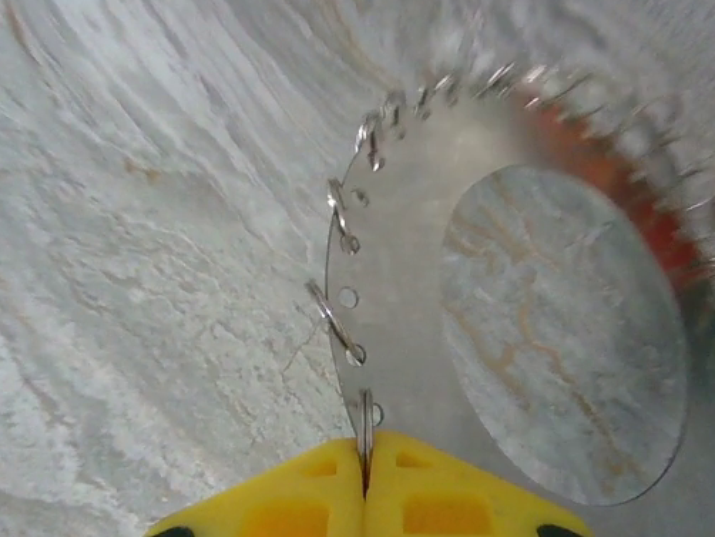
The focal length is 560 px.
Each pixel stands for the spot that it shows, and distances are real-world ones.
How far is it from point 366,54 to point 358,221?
54 mm

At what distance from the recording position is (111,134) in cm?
17.6

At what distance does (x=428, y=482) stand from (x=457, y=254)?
0.112 metres

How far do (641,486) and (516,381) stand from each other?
0.054 m

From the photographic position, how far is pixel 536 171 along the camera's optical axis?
180 mm

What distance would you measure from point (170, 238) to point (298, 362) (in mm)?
57

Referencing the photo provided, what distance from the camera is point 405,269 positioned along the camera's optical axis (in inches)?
6.97

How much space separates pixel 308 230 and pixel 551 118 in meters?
0.087

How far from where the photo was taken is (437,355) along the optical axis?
7.01 inches

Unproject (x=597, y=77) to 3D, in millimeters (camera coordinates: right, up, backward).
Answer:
(79, 63, -180)

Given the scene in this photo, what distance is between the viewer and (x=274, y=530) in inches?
2.92

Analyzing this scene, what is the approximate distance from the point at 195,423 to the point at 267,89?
0.359 ft

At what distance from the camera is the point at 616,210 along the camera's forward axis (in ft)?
0.592

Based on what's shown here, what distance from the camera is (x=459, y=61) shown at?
0.178 metres

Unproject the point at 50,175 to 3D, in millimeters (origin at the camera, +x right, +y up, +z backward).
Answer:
(-98, 30, -175)

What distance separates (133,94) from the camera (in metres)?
0.176

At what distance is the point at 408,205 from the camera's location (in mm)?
177

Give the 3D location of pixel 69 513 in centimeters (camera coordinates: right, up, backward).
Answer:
(-9.2, -7.8, -17.7)
